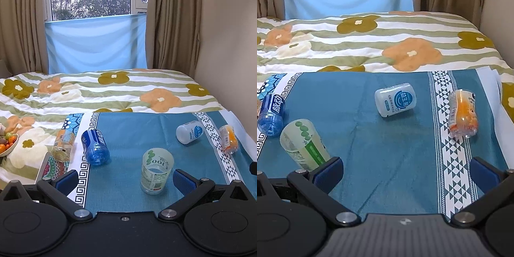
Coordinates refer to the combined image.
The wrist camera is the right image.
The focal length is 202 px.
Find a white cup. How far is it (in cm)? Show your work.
Position in the image: (396, 99)
Edge pixels: (376, 105), (415, 93)
Size in pixels = √((415 − 376)² + (105 − 93)²) = 41 px
Real size ≈ 8.4 cm
Depth = focal length × real size / size in pixels = 202 × 8.4 / 41 = 41.4 cm
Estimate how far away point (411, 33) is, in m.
1.09
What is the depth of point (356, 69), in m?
0.85
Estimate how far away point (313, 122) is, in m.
0.43
